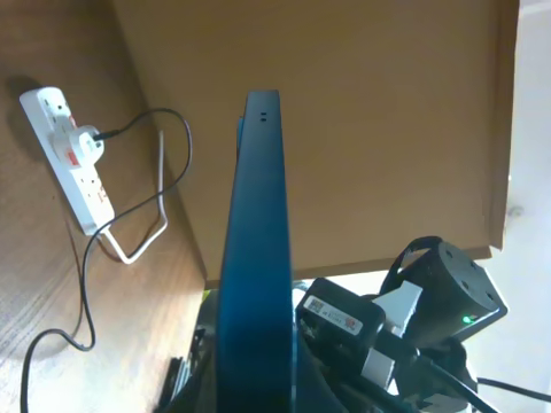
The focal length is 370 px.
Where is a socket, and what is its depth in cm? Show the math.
Position in the image: (74, 153)
Edges: (44, 88), (109, 220)
Span in pixels = √((109 − 44)² + (220 − 88)²) = 147 px
Actual span ≈ 19.8 cm
Distance = focal length × actual span ÷ span in pixels = 370 × 19.8 ÷ 147 = 49.8 cm
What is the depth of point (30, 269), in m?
0.42
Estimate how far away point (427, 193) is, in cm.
92.3
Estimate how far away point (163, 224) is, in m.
0.83
